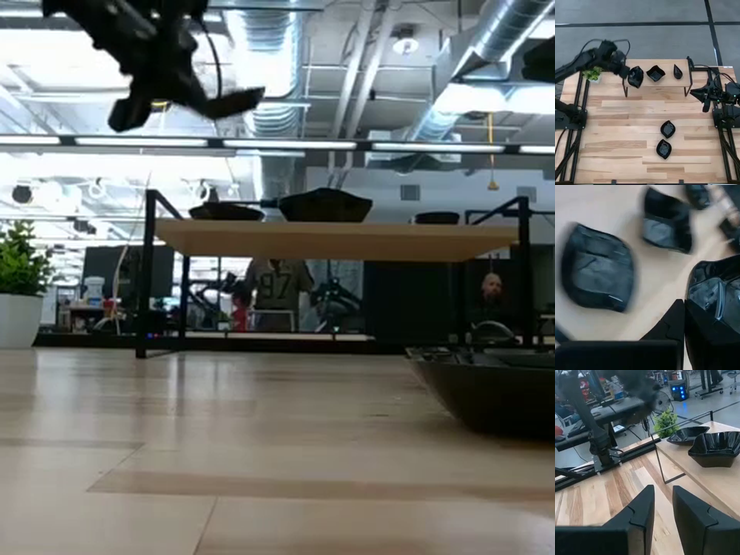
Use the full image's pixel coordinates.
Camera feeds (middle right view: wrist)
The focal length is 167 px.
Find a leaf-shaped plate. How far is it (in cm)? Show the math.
Pixel: (596, 281)
Opposite edges: (585, 307), (610, 234)
Size in pixels = sqrt((610 - 585)**2 + (307 - 234)**2) = 77 px
Physical size ~ 8.7 cm
Depth = focal length * physical size / size in pixels = 167 * 8.7 / 77 = 18.9 cm
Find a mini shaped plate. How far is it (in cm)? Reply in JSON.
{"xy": [724, 302], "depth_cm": 12.2}
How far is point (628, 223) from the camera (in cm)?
24.4
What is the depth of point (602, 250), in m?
0.192
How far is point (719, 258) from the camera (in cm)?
57.9
